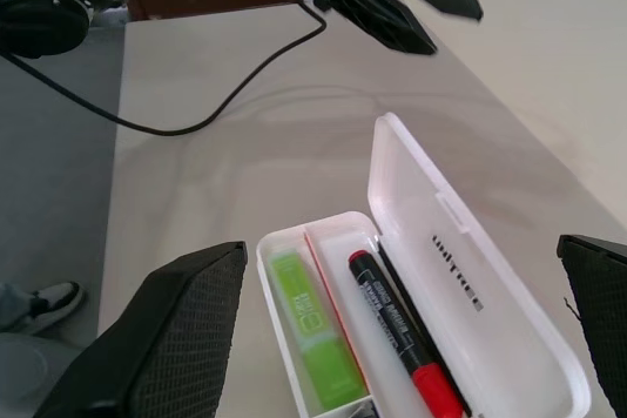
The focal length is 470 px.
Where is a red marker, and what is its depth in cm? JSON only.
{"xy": [439, 397], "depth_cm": 26.1}
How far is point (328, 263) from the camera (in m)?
0.345
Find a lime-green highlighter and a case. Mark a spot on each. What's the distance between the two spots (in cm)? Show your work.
Lime-green highlighter: pixel (328, 358), depth ≈ 28.5 cm
Case: pixel (471, 309), depth ≈ 25.0 cm
Gap in the image plane ≈ 8.8 cm
Depth gap = 28.5 - 25.0 = 3.5 cm
Straight-line distance = √(gap in the image plane² + depth gap²) = √(8.8² + 3.5²) = 9.5 cm
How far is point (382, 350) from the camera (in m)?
0.299
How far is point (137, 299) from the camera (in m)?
0.069
